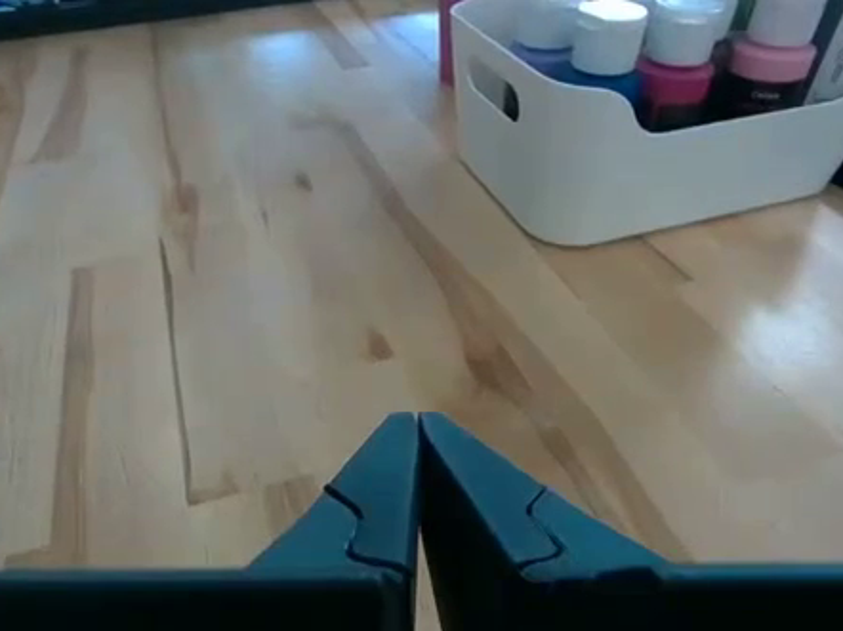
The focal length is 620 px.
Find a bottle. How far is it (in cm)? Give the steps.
Location: (679, 101)
Endpoints: (644, 57), (714, 74)
Apparent span = √((714 - 644)² + (74 - 57)²) = 72 px
Actual span ≈ 3.0 cm
Depth = focal length · actual span / apparent span = 620 · 3.0 / 72 = 25.8 cm
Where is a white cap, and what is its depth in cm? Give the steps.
Location: (620, 40)
Endpoints: (573, 33), (641, 41)
Apparent span = √((641 - 573)² + (41 - 33)²) = 68 px
Actual span ≈ 2.7 cm
Depth = focal length · actual span / apparent span = 620 · 2.7 / 68 = 24.6 cm
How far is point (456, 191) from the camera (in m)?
0.348
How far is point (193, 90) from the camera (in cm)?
47.2
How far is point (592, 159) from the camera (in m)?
0.265
